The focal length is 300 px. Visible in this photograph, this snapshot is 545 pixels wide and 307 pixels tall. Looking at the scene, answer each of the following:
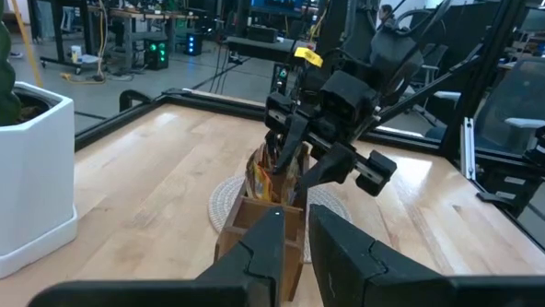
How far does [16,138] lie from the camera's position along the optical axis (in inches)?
8.58

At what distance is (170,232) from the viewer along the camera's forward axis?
0.339 metres

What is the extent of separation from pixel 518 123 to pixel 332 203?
1.347m

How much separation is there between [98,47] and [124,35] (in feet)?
1.238

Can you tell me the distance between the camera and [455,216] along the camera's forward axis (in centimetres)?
47.7

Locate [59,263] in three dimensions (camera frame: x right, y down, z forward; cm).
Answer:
(-20.5, 10.5, 27.6)

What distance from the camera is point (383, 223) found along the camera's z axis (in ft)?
1.402

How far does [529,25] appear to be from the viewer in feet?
11.974

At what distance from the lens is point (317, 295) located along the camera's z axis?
0.296 metres

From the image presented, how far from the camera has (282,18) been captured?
1.219m

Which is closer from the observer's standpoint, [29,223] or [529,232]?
[29,223]

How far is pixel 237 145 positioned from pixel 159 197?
219 millimetres

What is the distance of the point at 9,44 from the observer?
244 millimetres

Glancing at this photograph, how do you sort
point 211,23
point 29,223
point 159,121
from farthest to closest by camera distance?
point 211,23
point 159,121
point 29,223

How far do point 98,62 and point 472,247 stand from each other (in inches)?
156.98

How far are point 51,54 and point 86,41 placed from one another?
20.89 inches

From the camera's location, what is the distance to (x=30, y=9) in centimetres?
351.8

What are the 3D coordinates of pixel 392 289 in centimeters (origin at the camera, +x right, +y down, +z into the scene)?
(2.0, 2.3, 5.0)

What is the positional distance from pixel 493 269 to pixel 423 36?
303 millimetres

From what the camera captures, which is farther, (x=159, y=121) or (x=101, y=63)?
(x=101, y=63)

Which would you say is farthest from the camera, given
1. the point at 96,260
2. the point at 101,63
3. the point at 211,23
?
the point at 211,23

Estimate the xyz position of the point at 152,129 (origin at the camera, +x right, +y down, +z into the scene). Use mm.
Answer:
(-237, -47, 583)
